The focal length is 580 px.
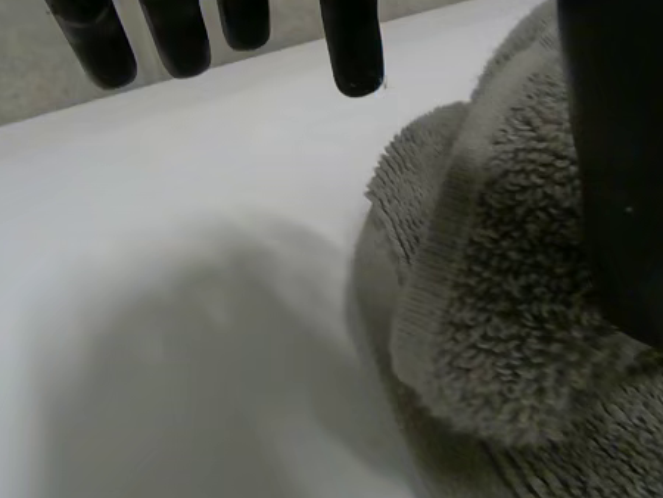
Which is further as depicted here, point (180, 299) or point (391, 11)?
point (391, 11)

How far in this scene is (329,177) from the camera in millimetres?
407

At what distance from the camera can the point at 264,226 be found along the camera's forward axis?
0.368 m

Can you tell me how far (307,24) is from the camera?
666 millimetres

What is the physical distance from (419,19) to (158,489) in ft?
2.054

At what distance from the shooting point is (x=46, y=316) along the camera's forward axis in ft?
1.035

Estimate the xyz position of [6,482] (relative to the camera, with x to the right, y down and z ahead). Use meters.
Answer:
(-0.128, 0.092, 0.236)

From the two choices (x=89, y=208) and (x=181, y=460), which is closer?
(x=181, y=460)

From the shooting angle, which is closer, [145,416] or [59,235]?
[145,416]

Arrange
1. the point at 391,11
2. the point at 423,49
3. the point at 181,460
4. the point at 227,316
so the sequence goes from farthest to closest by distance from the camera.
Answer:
the point at 391,11, the point at 423,49, the point at 227,316, the point at 181,460

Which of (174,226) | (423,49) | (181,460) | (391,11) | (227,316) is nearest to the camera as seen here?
(181,460)

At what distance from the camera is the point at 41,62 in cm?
54.4

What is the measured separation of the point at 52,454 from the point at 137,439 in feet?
0.112

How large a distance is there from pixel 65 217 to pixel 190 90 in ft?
0.746

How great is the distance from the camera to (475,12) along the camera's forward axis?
71.1 centimetres

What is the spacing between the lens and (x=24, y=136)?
51.8 cm

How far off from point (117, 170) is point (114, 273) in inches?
5.22

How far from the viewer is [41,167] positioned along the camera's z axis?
461 millimetres

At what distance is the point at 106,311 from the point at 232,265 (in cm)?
7.1

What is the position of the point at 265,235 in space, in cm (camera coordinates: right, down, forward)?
(-4.0, -0.9, 36.1)

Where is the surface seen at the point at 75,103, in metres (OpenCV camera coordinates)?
(-0.252, -0.143, 0.571)

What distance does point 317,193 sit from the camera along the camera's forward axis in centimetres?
39.3

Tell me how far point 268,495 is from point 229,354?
7.8 cm
